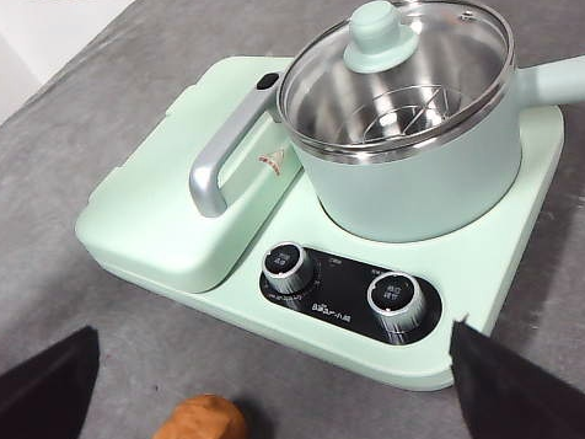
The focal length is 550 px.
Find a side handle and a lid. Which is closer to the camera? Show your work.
Side handle: at (205, 189), depth ≈ 41.4 cm
Lid: at (404, 75), depth ≈ 34.8 cm
Comparison: 34.8 < 41.4
Closer to the camera: lid
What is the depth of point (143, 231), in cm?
45.1
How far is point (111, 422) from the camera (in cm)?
44.7
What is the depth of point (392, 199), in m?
0.355
